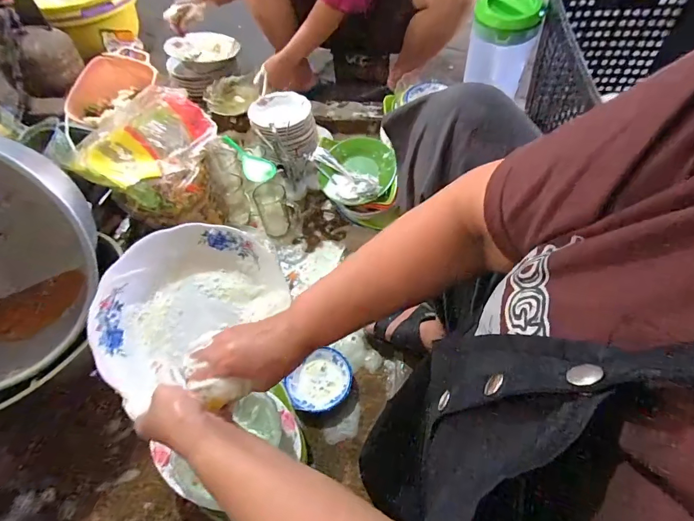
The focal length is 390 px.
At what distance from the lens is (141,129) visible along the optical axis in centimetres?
84.3

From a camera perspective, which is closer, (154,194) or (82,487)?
(82,487)

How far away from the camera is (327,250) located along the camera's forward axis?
36.36 inches

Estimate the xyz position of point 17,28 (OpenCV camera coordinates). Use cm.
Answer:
(-102.9, -72.2, 122.7)

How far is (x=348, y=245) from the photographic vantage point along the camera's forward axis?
3.050ft

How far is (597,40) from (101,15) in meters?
1.605

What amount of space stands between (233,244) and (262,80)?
2.700ft

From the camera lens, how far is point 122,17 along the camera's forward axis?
5.236ft

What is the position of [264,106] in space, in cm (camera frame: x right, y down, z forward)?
(-20.9, -39.1, 99.7)

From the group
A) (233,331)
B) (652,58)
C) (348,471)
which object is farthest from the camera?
(652,58)

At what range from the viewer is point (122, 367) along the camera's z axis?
0.416m

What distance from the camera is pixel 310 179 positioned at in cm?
105.7

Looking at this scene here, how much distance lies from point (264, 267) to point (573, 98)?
734 mm

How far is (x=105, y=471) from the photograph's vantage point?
66.3 cm

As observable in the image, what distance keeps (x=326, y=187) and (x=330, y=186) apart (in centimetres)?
1.1

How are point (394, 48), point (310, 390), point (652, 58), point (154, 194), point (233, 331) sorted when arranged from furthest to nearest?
1. point (394, 48)
2. point (652, 58)
3. point (154, 194)
4. point (310, 390)
5. point (233, 331)

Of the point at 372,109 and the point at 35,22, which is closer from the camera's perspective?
the point at 372,109

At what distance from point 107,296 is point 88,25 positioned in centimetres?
144.1

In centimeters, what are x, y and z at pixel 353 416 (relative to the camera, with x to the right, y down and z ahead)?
(1.1, 27.9, 70.5)

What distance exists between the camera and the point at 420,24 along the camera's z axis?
1.035 m

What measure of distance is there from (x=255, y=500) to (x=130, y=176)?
2.409ft

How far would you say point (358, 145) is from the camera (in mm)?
876

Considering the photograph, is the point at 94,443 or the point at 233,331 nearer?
the point at 233,331
